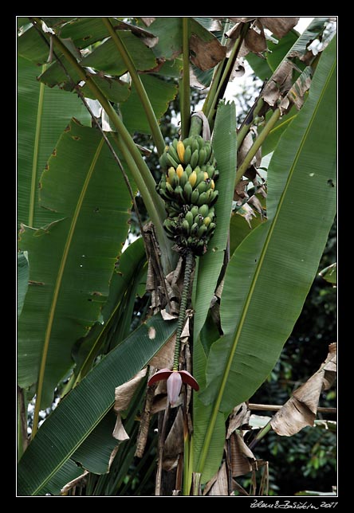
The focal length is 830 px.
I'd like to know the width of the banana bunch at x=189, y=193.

0.23 m or so.

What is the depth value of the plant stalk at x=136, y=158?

Estimated at 3.62 m.

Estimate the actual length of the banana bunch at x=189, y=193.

Probably 0.47 m.

